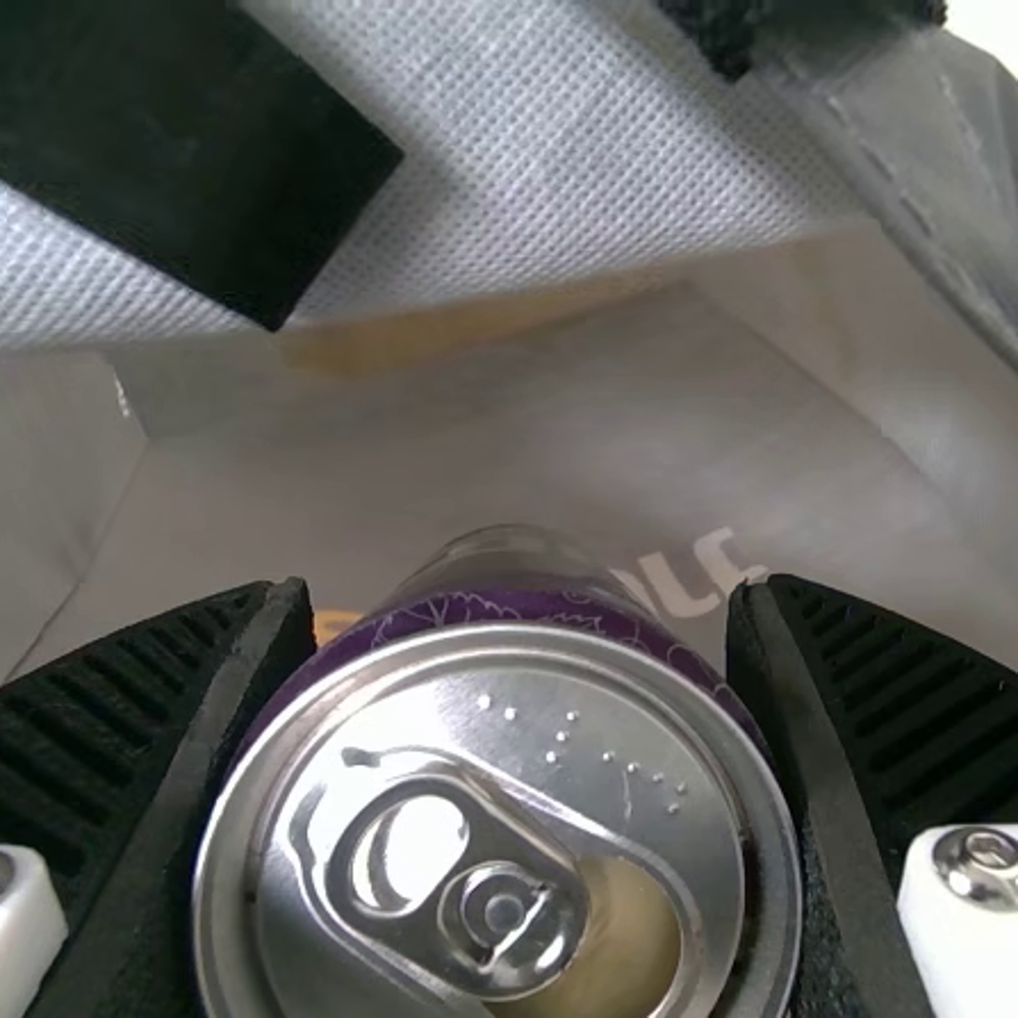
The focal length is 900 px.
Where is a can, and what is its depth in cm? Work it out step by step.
Location: (495, 864)
Edge pixels: (215, 809), (784, 809)
Span in pixels = 784 - 215 = 569 px
Physical span ≈ 5.1 cm
Depth = focal length * physical span / span in pixels = 900 * 5.1 / 569 = 8.1 cm
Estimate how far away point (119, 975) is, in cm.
6.4
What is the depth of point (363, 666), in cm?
8.2
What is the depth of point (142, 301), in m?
0.103
